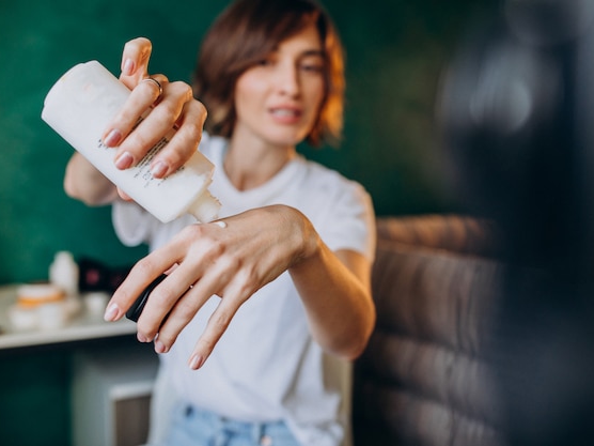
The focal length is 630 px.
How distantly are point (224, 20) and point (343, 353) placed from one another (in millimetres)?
724

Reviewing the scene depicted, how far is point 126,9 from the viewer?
6.93ft

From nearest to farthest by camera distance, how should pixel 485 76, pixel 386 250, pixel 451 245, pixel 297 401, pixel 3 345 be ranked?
pixel 485 76 < pixel 297 401 < pixel 3 345 < pixel 386 250 < pixel 451 245

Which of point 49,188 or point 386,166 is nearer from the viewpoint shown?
point 49,188

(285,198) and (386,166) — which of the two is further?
(386,166)

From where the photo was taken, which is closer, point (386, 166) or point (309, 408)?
point (309, 408)

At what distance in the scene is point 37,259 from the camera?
79.4 inches

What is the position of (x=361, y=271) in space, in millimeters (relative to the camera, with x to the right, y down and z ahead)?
(110, 82, 1076)

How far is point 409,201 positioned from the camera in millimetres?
3032

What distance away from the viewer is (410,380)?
1.78 metres

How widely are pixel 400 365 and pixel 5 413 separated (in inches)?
48.0

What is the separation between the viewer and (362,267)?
42.6 inches

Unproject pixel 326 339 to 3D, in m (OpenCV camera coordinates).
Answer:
(0.04, 0.17, 0.93)

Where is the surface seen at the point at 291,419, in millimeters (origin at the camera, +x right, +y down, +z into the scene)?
(-10, 338, 1089)

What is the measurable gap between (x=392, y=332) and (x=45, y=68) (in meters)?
1.32

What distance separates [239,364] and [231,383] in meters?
0.04

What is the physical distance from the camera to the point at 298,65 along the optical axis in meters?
1.24

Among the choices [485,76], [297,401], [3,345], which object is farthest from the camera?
[3,345]

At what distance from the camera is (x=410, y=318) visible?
1.76 m

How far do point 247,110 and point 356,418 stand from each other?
1.17m

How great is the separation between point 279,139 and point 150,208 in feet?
2.07

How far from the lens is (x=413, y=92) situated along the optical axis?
2987 mm

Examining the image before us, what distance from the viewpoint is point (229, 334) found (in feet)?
3.67
